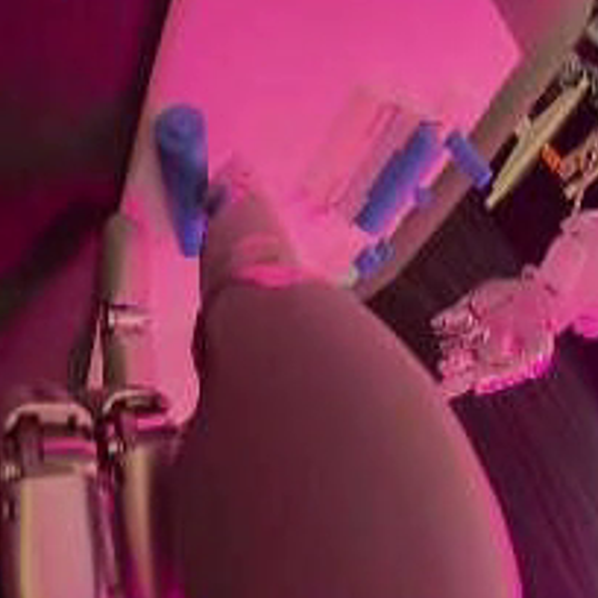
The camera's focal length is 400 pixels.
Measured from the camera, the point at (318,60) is 13.9 centimetres away.
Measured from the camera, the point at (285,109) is 14.6 centimetres away.
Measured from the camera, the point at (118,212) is 11.7 centimetres away.
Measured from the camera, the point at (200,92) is 10.9 centimetres away.
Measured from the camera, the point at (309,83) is 14.6 centimetres away.
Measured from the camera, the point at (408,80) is 20.4 centimetres away.
